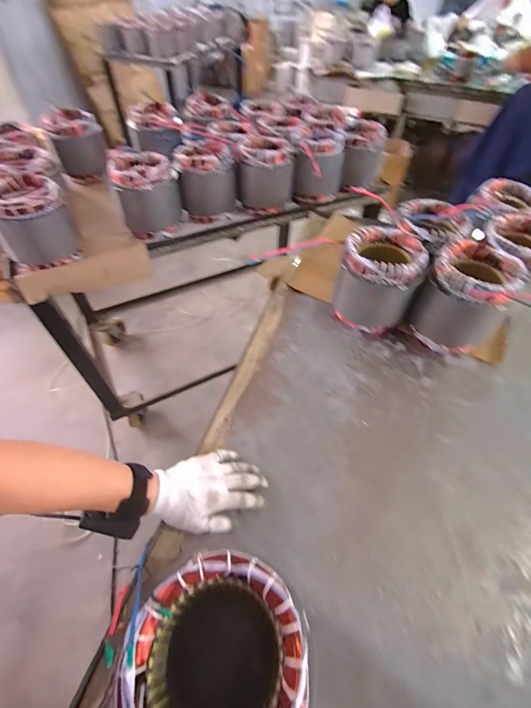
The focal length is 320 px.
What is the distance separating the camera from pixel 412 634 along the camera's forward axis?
0.374 m

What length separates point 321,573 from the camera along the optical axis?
1.323 feet

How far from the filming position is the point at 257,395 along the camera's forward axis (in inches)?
22.37

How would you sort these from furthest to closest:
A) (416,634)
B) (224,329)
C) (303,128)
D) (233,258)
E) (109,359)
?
(233,258), (224,329), (109,359), (303,128), (416,634)

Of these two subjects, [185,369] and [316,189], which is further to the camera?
[185,369]

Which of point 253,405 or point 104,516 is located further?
point 253,405

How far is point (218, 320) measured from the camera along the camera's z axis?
1.924m

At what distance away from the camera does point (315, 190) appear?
973 mm

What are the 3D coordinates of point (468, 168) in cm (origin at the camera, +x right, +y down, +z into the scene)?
(130.3, -119.5, 207.4)

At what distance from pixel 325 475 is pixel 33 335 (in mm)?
1844

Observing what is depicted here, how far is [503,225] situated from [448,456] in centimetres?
48.2

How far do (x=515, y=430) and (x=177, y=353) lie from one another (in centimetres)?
157.0

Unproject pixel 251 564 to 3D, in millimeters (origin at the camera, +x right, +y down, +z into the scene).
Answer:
(-12, 182, 279)

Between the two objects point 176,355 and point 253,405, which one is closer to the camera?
point 253,405

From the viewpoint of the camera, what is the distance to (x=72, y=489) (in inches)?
12.78

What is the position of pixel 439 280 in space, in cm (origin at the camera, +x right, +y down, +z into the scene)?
(30.3, -12.8, 56.4)

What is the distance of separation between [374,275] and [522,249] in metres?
0.292

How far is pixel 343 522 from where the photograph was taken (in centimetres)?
45.0

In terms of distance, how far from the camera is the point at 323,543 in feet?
1.405

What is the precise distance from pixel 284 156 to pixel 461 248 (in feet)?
1.689

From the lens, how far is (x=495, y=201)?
2.372 feet

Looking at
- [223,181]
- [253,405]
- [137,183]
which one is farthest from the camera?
[223,181]

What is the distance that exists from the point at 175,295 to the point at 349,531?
5.540 feet
